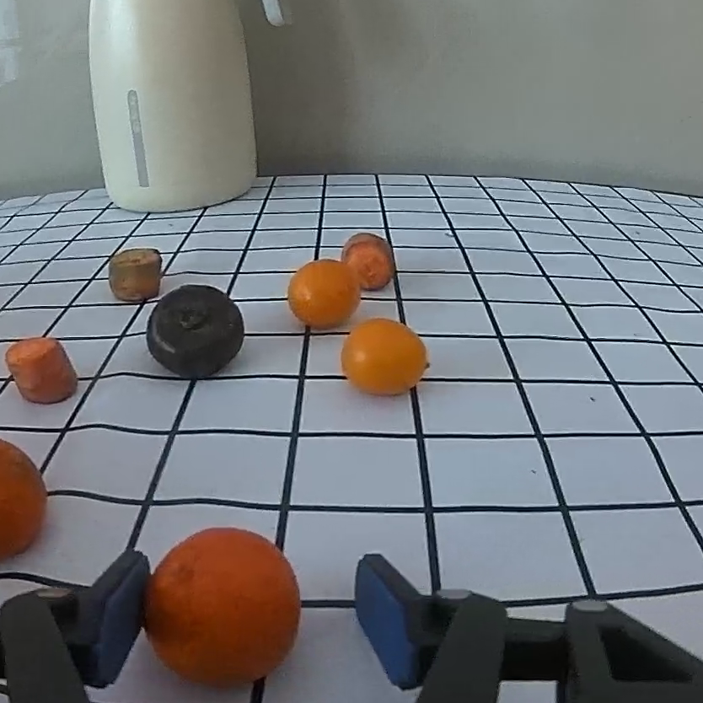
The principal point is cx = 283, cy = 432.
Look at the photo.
Input: Output the position of the carrot stub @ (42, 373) relative to the camera: x, y, z in centimetres, axes x right, y down, z forward.
Output: -9.2, -2.0, 25.8
